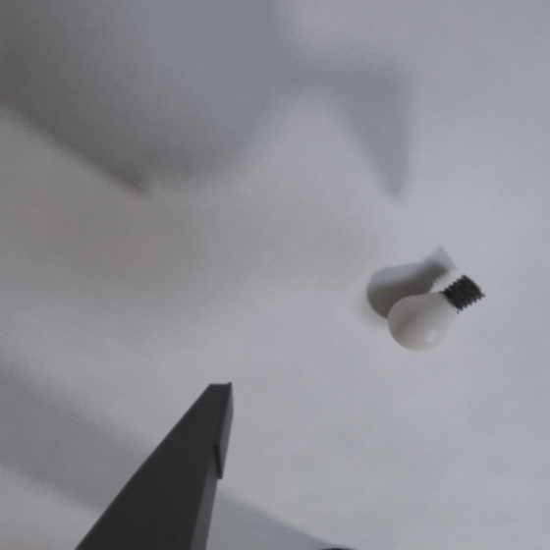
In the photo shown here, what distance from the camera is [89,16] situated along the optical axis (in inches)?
4.28

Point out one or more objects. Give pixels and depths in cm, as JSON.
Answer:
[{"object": "bulb", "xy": [431, 314], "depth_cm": 13.1}]

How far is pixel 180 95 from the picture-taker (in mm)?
119

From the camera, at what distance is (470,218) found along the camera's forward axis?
13.6 centimetres

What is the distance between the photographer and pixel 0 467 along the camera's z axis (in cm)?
22.0

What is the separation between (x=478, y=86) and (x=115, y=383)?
24.0 cm

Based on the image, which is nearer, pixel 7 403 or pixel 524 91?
pixel 524 91

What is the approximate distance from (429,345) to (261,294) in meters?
0.083

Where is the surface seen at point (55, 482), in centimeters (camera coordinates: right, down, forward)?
(-17.0, 16.1, 22.6)

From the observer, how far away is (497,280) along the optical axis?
0.148 meters

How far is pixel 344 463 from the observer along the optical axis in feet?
0.684

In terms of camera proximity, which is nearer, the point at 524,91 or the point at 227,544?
the point at 524,91

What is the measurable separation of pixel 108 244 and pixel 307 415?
157 mm

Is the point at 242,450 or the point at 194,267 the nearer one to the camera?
the point at 194,267

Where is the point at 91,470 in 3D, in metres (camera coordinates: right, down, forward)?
(-0.138, 0.147, 0.219)

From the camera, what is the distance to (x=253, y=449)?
0.672 ft

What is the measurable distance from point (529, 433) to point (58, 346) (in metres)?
0.303

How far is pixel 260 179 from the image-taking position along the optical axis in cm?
13.1
